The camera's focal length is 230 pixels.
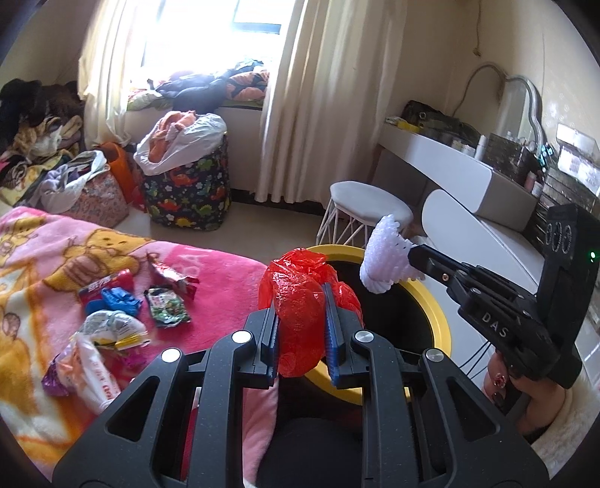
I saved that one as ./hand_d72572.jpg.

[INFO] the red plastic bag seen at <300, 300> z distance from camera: 10 cm
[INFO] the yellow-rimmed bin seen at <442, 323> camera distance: 29 cm
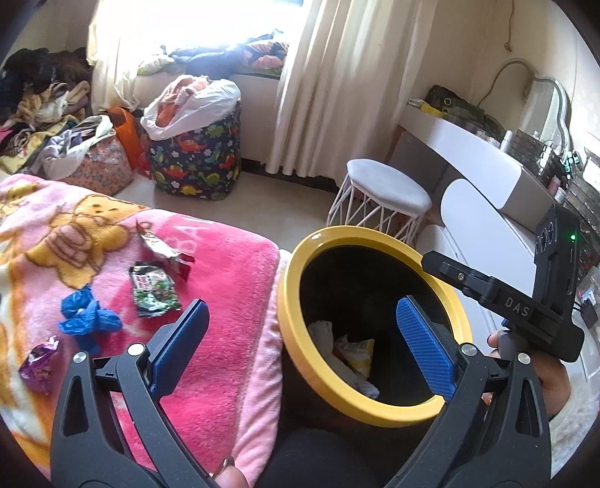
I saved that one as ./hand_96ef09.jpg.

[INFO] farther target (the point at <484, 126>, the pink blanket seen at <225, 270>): the point at <484, 126>
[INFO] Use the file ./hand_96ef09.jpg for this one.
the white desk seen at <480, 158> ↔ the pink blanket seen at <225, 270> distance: 74 cm
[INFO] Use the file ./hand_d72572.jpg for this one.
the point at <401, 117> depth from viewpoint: 118 cm
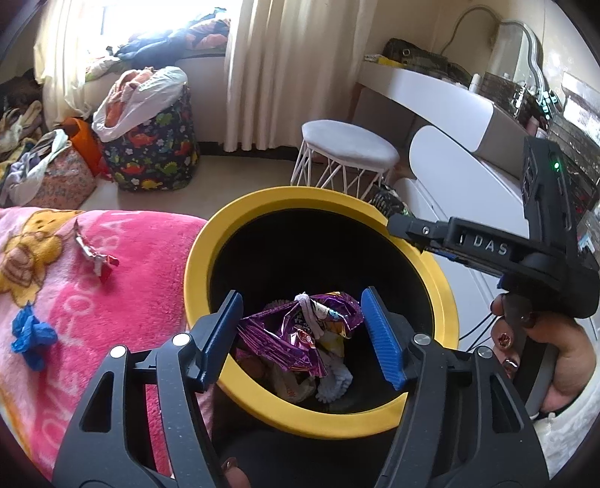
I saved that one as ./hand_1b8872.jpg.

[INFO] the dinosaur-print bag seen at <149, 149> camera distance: 82 cm
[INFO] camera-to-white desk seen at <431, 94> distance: 51 cm
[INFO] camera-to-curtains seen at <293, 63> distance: 91 cm
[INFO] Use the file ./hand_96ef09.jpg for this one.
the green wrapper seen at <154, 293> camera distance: 20 cm
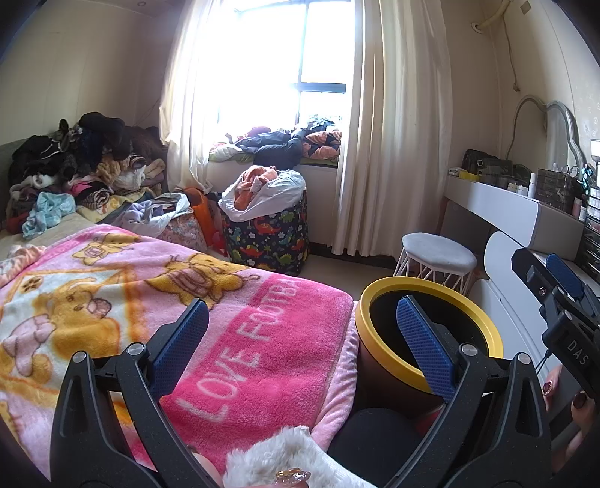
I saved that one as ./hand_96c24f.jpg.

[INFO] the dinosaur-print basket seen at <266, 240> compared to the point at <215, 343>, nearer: the point at <215, 343>
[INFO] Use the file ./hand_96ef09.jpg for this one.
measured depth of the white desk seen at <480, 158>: 51 cm
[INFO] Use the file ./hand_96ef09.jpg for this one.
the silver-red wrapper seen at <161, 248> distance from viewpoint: 24 cm
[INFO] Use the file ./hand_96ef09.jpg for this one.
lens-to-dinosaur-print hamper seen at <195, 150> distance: 93 cm
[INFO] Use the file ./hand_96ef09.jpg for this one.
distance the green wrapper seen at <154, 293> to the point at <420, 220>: 87 cm
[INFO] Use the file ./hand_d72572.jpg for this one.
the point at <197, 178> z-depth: 101 cm
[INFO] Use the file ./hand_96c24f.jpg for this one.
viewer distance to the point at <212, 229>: 170 cm
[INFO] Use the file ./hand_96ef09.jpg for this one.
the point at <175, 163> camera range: 96 cm
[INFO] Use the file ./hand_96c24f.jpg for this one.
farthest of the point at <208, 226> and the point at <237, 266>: the point at <208, 226>
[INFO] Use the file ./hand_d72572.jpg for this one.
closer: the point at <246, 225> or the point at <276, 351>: the point at <276, 351>
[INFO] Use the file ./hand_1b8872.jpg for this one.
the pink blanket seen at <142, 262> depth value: 20 cm
